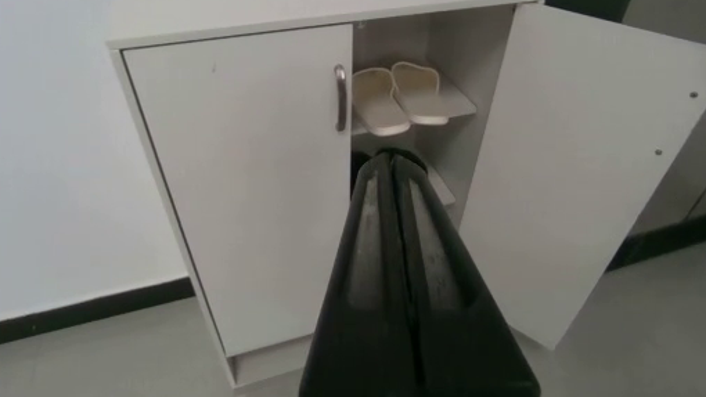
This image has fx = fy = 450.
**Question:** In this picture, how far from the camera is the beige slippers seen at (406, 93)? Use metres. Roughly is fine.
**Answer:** ~0.77 m

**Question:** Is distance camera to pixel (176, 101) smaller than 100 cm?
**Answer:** yes

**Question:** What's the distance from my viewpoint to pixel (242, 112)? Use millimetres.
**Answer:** ~539 mm

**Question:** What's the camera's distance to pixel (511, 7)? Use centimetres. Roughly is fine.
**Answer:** ~62 cm

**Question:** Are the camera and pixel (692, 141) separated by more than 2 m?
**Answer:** no

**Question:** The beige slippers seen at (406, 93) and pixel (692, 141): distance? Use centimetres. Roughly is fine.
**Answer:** ~66 cm

